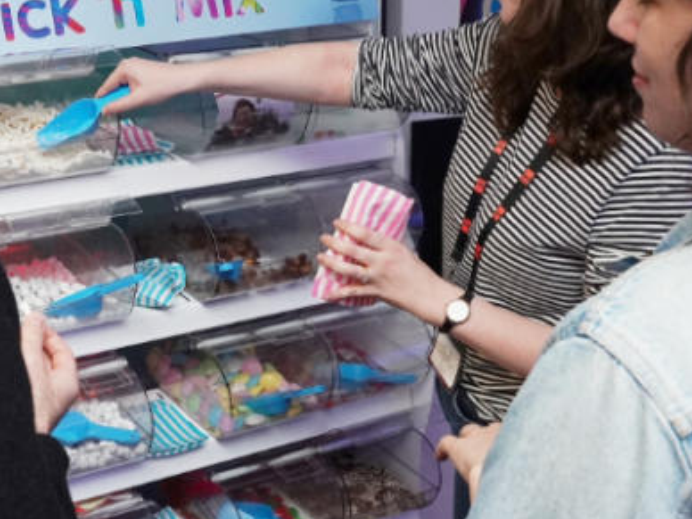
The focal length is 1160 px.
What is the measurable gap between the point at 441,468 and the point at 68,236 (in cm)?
110

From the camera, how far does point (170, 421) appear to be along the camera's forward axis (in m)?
2.31

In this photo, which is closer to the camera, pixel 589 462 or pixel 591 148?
pixel 589 462

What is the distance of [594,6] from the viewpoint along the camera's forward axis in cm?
189

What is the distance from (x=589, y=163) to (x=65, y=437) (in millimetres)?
1034

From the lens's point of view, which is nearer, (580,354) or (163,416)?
(580,354)

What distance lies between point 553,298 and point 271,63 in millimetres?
732

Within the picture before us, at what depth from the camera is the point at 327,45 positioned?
91.6 inches

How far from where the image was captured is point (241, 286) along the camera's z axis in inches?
92.2

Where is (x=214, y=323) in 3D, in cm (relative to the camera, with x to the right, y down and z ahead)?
(-26, 13, 227)

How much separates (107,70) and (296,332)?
2.31 feet

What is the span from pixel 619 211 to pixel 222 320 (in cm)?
83

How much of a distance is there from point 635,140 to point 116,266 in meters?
0.97

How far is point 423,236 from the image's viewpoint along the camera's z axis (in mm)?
2982

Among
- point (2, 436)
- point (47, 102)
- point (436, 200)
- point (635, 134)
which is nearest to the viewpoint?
point (2, 436)

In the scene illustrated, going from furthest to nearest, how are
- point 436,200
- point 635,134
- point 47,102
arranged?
point 436,200, point 47,102, point 635,134

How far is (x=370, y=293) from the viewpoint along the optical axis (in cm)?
200

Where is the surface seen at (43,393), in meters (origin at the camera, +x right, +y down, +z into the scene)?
(-0.35, 0.16, 1.32)

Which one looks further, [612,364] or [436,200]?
[436,200]

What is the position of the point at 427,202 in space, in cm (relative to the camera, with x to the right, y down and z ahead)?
(19, -14, 286)

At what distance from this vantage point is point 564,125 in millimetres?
1894

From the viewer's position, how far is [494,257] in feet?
6.64

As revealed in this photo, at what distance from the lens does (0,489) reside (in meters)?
0.94
